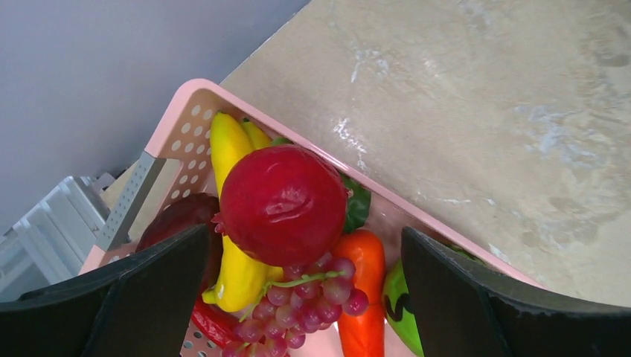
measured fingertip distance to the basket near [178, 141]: 0.145m
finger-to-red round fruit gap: 0.027m
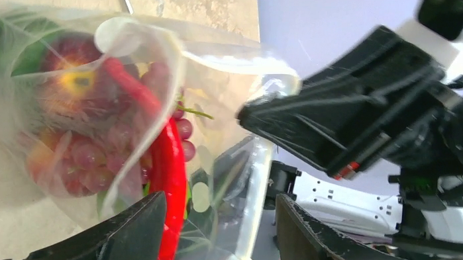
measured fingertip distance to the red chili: 0.046m
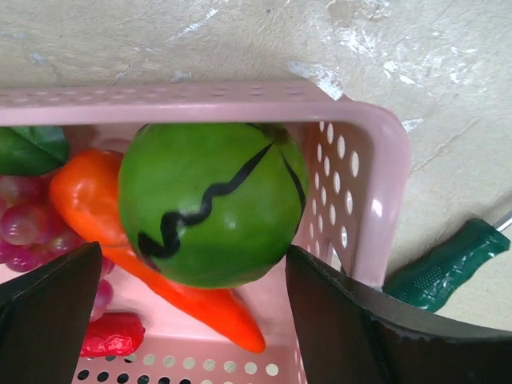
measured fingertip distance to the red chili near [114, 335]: 0.133m
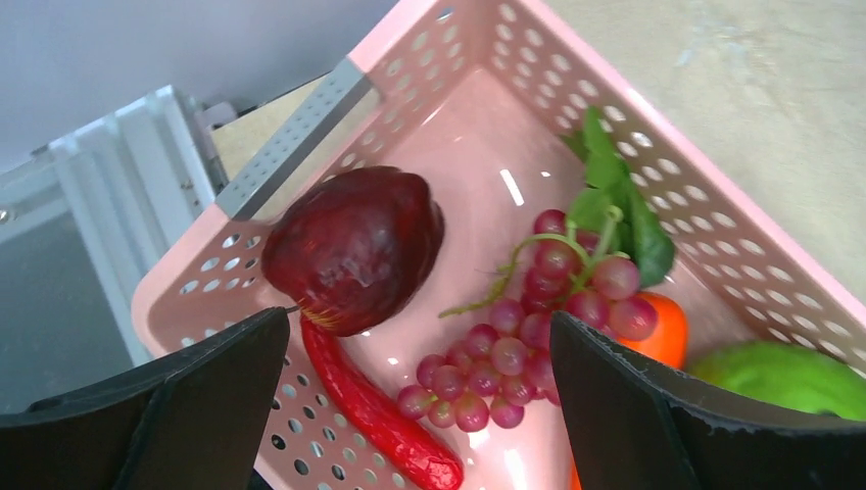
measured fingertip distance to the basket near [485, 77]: 0.160m
